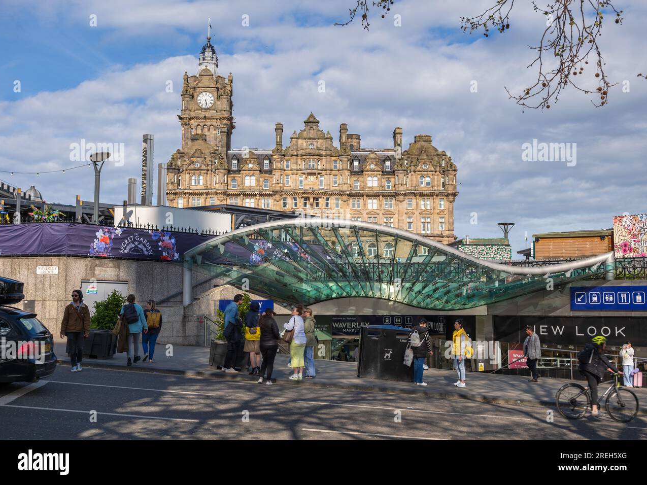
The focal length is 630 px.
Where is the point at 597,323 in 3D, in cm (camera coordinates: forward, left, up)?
(2624, -1135, -336)

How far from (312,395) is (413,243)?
1176cm

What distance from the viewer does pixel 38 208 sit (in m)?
38.2

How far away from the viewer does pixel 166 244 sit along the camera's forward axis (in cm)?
2555

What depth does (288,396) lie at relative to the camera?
490 inches

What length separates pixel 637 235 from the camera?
124 feet

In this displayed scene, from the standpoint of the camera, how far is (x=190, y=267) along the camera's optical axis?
25880 millimetres

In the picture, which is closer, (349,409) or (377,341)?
(349,409)

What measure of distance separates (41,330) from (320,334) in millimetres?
18563

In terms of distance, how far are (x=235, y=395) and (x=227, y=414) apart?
2157mm

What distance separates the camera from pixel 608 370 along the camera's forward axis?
12558mm

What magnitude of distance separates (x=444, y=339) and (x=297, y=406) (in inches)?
797

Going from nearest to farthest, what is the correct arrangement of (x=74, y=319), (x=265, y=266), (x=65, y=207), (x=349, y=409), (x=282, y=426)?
(x=282, y=426) < (x=349, y=409) < (x=74, y=319) < (x=265, y=266) < (x=65, y=207)

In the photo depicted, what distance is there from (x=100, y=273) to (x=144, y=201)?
19996mm

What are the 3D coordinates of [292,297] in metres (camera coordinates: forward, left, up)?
(29.17, 1.43, -2.54)

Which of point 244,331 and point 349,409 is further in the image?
point 244,331

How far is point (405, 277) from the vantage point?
2671 centimetres

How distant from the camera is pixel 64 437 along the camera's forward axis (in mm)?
8056

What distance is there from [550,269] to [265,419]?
57.8ft

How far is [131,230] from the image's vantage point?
24.4 metres

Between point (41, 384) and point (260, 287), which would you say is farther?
point (260, 287)

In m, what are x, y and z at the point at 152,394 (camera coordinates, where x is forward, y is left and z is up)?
(11.67, 3.15, -2.82)

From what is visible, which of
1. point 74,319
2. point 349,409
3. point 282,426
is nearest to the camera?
point 282,426
